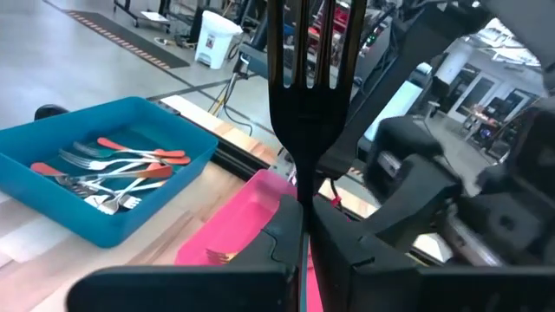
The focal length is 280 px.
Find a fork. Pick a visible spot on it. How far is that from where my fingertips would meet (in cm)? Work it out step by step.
Where the fingertips would meet: at (306, 207), depth ~ 11.0 cm
Fork: at (307, 108), depth ~ 9.5 cm
Ahead = object depth - fingertip depth = 9.5 - 11.0 = -1.5 cm
Right of the fingertips ~ -0.1 cm
Down from the fingertips ~ -3.6 cm
Straight-line distance = sqrt(ahead**2 + right**2 + down**2) = sqrt((-1.5)**2 + (-0.1)**2 + (-3.6)**2) = 3.9 cm
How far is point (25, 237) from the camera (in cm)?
30.4
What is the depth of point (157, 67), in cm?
305.7
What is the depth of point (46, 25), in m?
2.74
